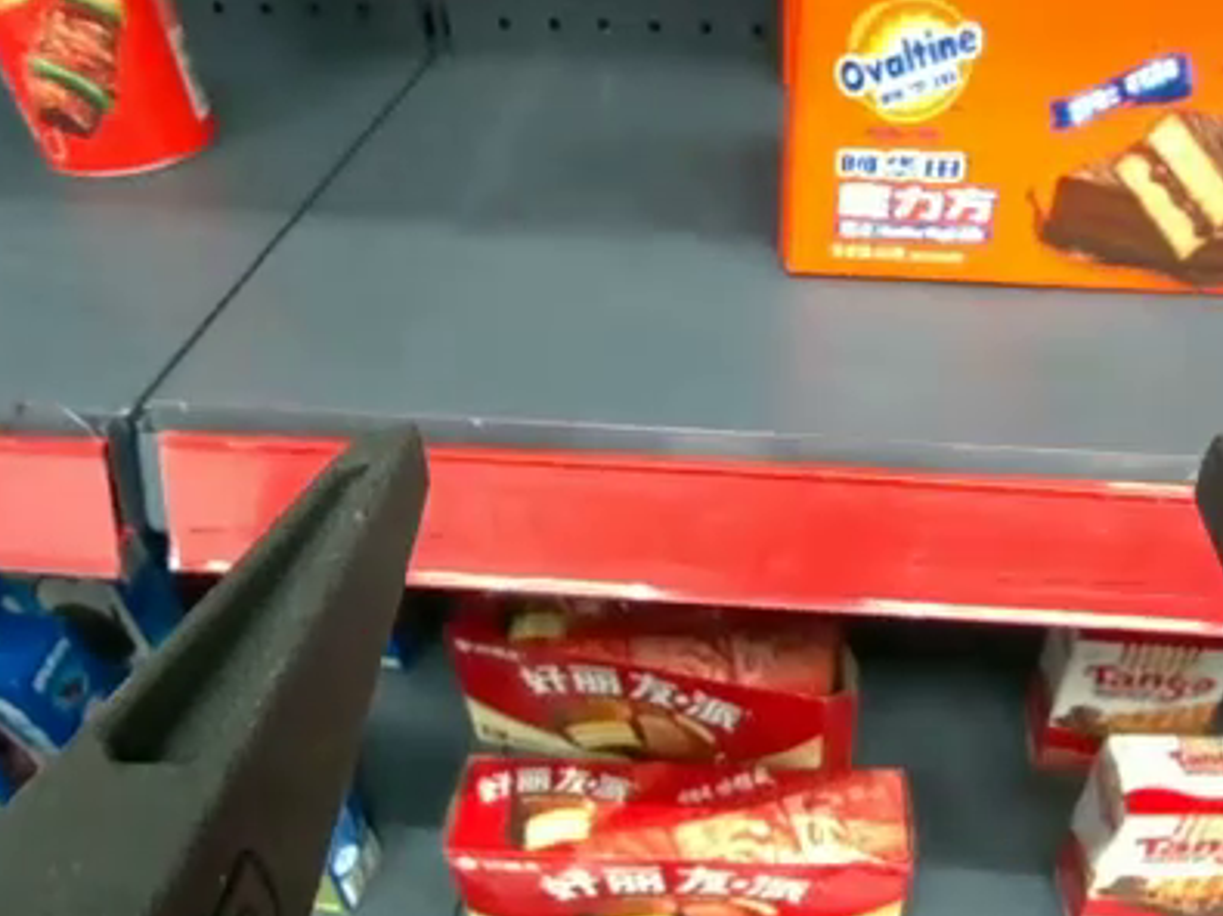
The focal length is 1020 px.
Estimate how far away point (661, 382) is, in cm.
28.7
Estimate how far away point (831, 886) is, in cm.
51.9
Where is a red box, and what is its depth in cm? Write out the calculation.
Position in the image: (617, 858)
Edges: (446, 852), (910, 866)
Apparent size = sqrt((910 - 446)^2 + (866 - 852)^2) = 464 px
Real size ≈ 23.3 cm
Distance = focal length * real size / apparent size = 1020 * 23.3 / 464 = 51.2 cm
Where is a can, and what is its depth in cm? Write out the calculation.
Position in the image: (66, 1)
Edges: (1, 70), (167, 3)
Apparent size = sqrt((167 - 1)^2 + (70 - 3)^2) = 179 px
Real size ≈ 6.1 cm
Distance = focal length * real size / apparent size = 1020 * 6.1 / 179 = 34.8 cm
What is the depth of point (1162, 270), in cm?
32.3
